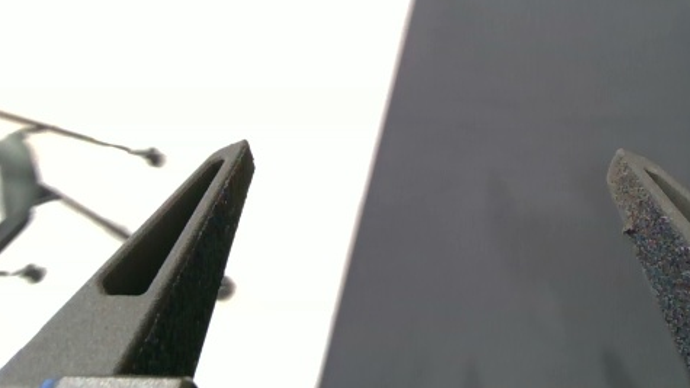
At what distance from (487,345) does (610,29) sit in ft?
0.97

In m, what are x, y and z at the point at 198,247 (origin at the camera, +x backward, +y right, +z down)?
(-0.091, -0.027, 0.010)

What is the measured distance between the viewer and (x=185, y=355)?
0.09m

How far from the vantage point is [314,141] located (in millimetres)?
511

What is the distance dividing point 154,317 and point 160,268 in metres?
0.02

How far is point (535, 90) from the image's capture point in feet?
1.34

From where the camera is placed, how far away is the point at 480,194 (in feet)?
1.29

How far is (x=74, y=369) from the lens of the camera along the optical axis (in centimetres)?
7.0

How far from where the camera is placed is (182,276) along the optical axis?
85mm

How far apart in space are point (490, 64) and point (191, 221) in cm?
40.8

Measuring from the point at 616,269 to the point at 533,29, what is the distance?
241 millimetres

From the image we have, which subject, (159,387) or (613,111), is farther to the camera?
(613,111)

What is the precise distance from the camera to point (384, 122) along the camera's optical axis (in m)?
0.47

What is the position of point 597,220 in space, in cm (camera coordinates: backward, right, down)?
(-34.1, 19.2, 2.0)

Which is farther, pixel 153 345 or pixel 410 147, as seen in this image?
pixel 410 147

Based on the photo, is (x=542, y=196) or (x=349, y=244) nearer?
(x=542, y=196)

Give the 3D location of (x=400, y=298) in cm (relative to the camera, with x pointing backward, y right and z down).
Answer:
(-39.3, 4.7, 8.7)

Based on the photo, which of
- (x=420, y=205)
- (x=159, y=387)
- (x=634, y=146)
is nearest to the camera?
(x=159, y=387)

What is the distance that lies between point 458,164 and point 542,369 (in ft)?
0.59

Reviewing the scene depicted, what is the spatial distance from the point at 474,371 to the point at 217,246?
0.970ft

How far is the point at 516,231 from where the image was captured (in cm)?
36.7

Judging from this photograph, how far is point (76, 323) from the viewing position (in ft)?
0.25

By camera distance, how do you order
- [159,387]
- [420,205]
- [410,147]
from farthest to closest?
[410,147] > [420,205] > [159,387]
